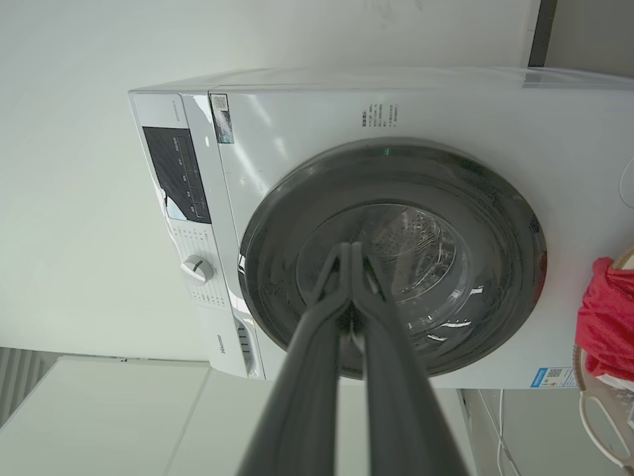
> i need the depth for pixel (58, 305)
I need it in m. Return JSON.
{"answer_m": 1.593}
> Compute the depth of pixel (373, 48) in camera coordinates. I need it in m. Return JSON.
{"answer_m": 0.907}
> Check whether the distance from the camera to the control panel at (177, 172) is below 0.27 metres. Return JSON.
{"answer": false}
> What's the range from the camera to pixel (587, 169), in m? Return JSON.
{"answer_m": 0.421}
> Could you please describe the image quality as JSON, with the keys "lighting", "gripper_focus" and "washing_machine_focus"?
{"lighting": "soft and fairly even, with some reflections on the glossy surfaces", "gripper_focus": "blurry", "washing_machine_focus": "fairly sharp"}
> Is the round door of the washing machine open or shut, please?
It is shut.
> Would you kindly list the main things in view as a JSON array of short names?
["washing machine", "round door", "control dial", "dark display", "gripper fingers", "red cloth", "basket", "blue and white sticker", "wall"]
